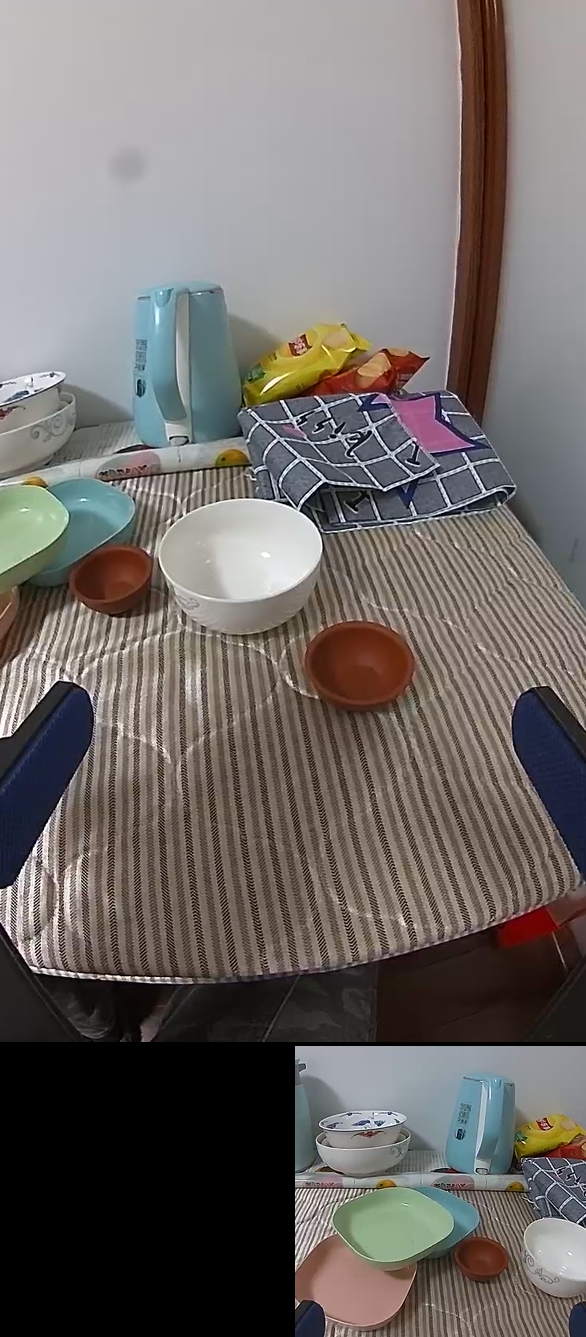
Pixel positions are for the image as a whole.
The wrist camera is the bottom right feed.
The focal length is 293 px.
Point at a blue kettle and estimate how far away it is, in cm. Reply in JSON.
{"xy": [483, 1124], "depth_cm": 52.7}
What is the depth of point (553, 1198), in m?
0.479
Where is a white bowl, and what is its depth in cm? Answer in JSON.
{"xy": [564, 1257], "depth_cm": 39.9}
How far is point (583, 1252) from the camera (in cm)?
38.6
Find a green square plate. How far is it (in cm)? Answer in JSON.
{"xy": [394, 1228], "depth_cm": 39.8}
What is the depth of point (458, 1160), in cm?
59.1
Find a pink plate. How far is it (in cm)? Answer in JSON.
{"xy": [354, 1287], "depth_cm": 34.4}
